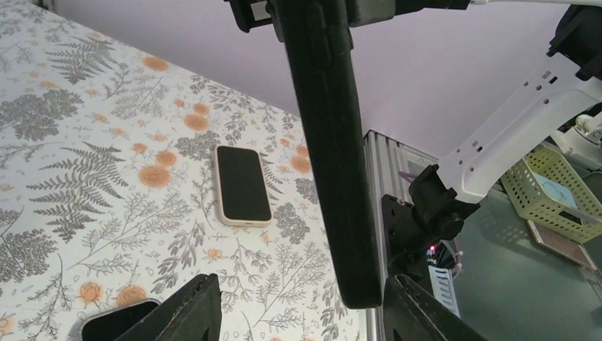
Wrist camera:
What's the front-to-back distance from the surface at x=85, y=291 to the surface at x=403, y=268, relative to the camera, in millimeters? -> 186
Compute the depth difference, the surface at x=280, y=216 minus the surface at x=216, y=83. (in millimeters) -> -175
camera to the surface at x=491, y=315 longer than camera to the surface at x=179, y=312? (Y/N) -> Y
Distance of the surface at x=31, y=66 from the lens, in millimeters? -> 517
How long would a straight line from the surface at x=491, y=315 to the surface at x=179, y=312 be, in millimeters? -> 614
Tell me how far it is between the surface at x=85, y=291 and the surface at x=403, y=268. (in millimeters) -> 417
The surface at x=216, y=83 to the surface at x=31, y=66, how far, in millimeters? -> 299
